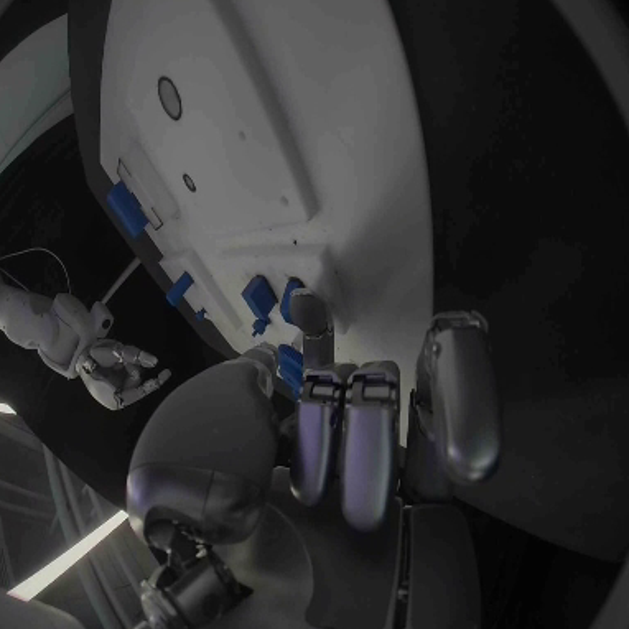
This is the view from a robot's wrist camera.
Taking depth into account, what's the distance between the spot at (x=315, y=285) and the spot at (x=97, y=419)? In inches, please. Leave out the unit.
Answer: 60.0
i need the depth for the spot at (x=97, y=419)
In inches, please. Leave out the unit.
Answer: 33.3
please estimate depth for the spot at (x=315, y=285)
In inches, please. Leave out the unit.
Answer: 4.9
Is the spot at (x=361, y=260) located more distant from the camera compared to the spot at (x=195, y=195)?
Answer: No.
